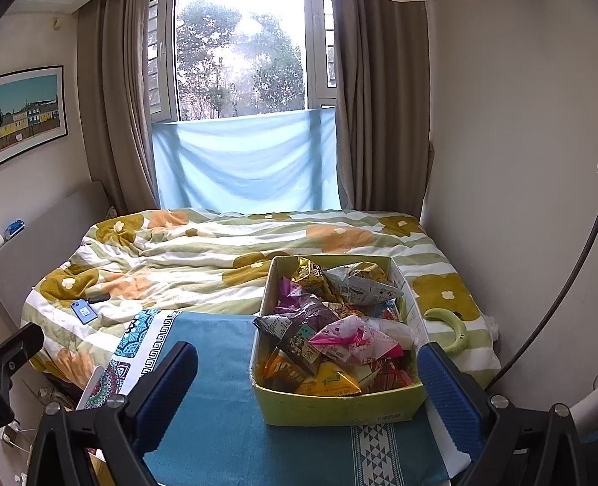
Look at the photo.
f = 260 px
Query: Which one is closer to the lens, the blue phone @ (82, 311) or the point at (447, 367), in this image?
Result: The point at (447, 367).
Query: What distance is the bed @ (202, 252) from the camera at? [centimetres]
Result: 111.2 centimetres.
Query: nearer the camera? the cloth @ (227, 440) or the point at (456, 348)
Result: The cloth @ (227, 440).
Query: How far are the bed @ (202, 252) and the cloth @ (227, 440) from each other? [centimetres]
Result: 89.5 centimetres.
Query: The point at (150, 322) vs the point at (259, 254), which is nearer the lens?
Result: The point at (150, 322).
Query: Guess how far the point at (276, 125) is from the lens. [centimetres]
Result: 153.1 centimetres.
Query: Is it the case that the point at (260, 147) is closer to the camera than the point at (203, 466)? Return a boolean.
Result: False
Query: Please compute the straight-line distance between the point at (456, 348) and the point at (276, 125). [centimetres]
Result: 150.6 centimetres.
